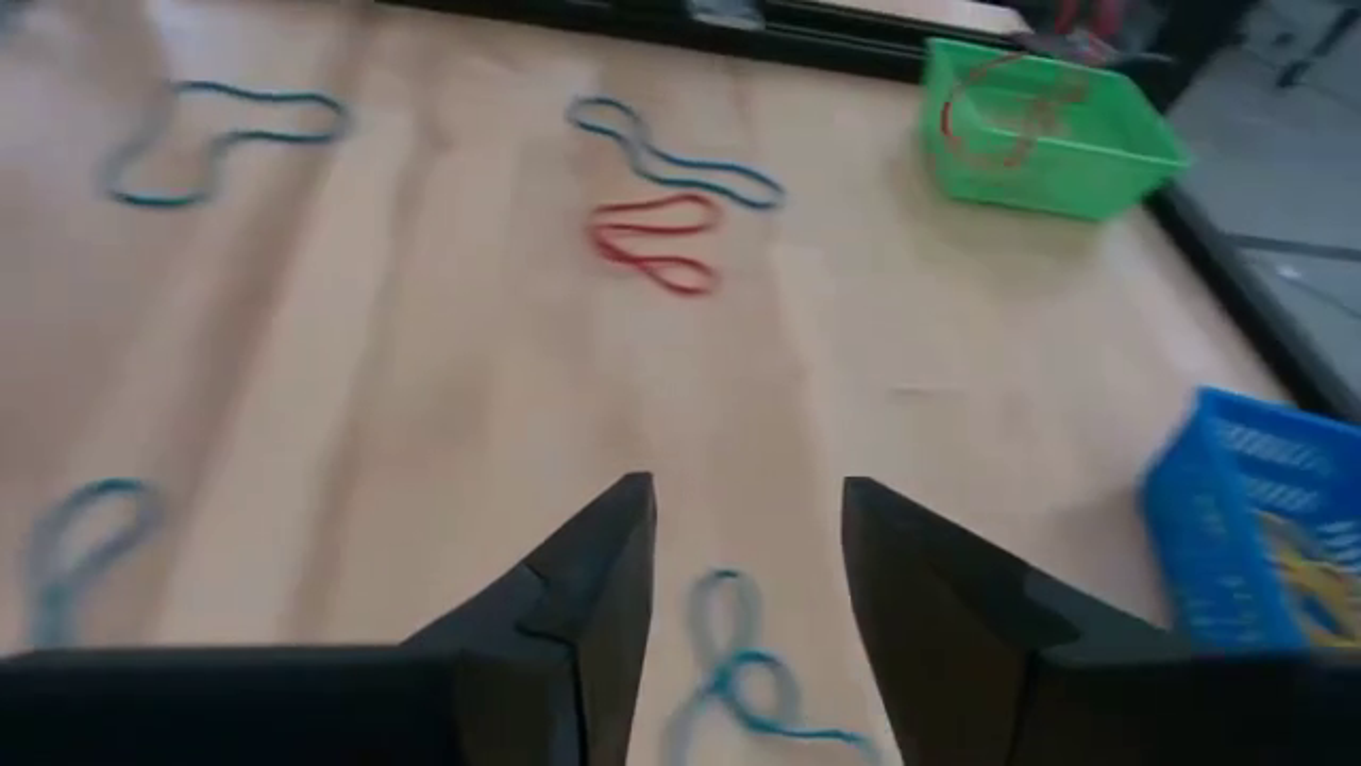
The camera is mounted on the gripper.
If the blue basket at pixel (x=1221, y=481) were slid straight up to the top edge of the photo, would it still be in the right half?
Yes.
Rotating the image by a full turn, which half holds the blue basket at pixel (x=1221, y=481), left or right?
Right.
